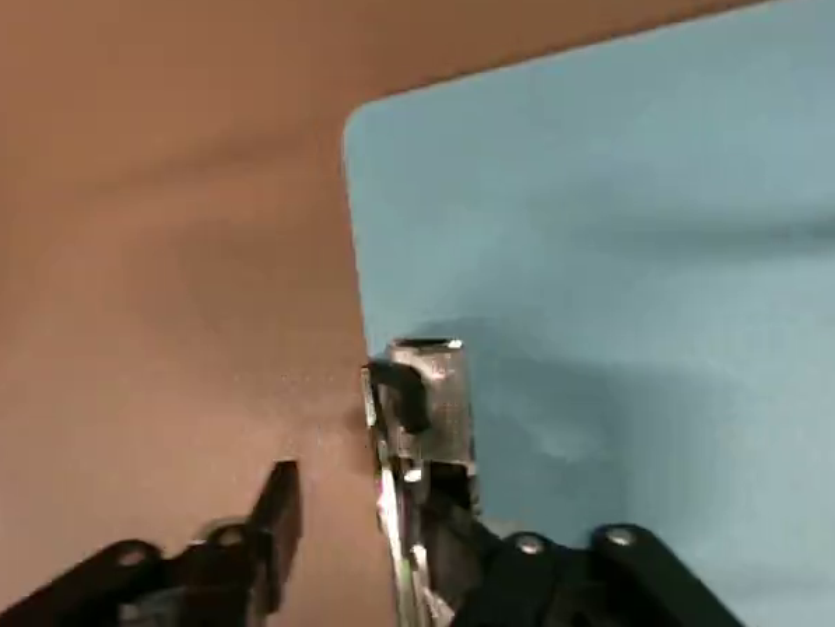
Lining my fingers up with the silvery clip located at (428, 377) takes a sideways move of 1.9 centimeters to the right.
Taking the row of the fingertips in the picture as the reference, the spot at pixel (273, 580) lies below it.
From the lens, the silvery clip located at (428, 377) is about 14.0 centimeters away.
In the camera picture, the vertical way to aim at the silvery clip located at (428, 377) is up.
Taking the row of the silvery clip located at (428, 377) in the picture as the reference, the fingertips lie below it.
